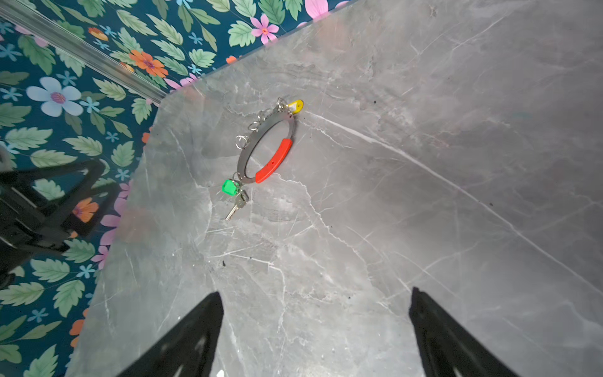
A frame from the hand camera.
- distance, fingertips to the red sleeve located at x=274, y=161 (cm): 24.1
- the yellow tag located at x=296, y=106 target offset from the gripper tips (cm): left by 2.7, up by 3.7, forward by 28.6
